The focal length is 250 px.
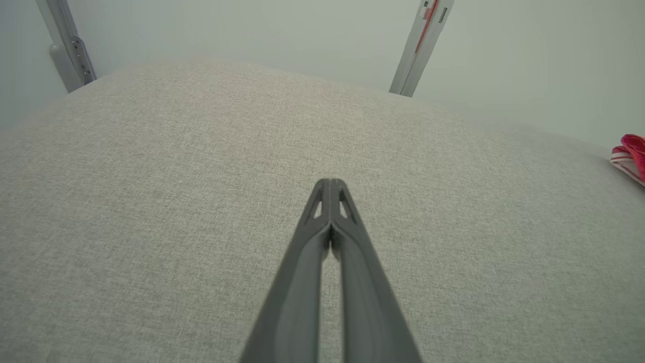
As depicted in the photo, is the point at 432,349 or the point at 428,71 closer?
the point at 432,349

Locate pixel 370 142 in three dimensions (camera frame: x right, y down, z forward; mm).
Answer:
(56, -35, 288)

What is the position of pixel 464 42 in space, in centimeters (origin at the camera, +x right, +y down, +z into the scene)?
(38.5, -35.5, 65.4)

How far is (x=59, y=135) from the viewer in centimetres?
22.5

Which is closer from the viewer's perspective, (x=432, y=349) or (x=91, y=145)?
(x=432, y=349)

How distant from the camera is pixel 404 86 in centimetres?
74.8

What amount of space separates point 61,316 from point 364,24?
0.755m

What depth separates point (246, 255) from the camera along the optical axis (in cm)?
17.0

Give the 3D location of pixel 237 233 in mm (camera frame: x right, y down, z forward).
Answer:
(-62, 45, 180)

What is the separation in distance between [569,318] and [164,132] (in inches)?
15.27

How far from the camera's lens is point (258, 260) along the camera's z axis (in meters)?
0.169

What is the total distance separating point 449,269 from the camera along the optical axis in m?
0.188

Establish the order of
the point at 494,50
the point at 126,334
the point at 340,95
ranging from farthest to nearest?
the point at 494,50 > the point at 340,95 > the point at 126,334

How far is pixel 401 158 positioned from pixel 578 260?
0.189 m

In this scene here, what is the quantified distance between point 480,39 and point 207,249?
0.809 metres

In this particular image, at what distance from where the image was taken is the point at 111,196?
18.3cm

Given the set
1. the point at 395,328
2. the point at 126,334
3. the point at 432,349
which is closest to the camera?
the point at 395,328

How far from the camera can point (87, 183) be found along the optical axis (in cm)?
18.8

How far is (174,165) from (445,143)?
0.313 m

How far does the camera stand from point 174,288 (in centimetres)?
14.9

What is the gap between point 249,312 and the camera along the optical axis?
14.8 centimetres

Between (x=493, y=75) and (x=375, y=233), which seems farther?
(x=493, y=75)

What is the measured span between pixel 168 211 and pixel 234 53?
68.4 centimetres
